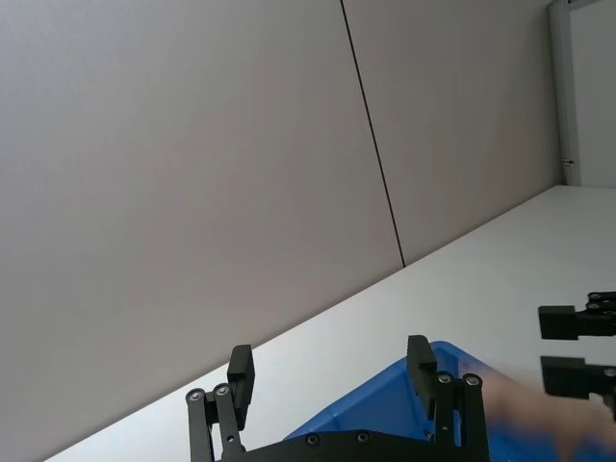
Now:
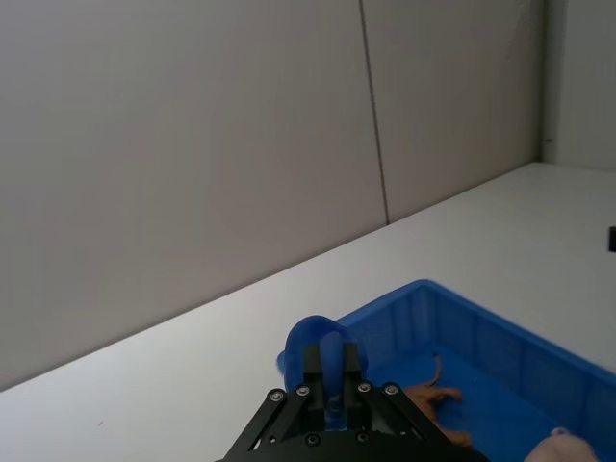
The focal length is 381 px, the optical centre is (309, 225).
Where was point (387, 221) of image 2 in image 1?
[403, 263]
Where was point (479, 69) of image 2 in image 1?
[485, 98]
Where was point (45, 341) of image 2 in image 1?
[49, 423]
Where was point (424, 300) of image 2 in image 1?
[442, 364]
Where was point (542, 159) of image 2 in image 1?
[566, 181]
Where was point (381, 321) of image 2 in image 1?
[393, 394]
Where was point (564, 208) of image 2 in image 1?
[595, 237]
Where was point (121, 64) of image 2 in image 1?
[114, 136]
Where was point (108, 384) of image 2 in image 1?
out of view
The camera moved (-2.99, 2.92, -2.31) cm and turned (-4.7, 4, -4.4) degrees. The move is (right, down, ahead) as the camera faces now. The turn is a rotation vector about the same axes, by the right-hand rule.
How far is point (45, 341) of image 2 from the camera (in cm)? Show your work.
Same point in image 1: (49, 423)
Lens distortion: small
With the camera's turn undone = (49, 423) rotated by (4.7, -4, 4.4) degrees = (5, 373)
Disparity in x = 5 − 45 = -40 px
Pixels from centre = 5 − 309 = -304 px
Depth = (focal length × move right − pixels from centre × move ahead) / disparity = (381 × (-2.99) − (-304) × (-2.31)) / (-40) = (-1139.19 − 702.24) / (-40) = -1841.43 / (-40) = 46.0 cm
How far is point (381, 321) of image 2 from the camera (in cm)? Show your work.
Same point in image 1: (393, 394)
Lens distortion: small
With the camera's turn undone = (393, 394) rotated by (4.7, -4, 4.4) degrees = (352, 361)
Disparity in y = 361 − 321 = 40 px
Pixels from centre = 361 − 225 = 136 px
Depth = (focal length × move down − pixels from centre × move ahead) / disparity = (381 × 2.92 − 136 × (-2.31)) / 40 = (1112.52 − (-314.16)) / 40 = 1426.68 / 40 = 35.7 cm
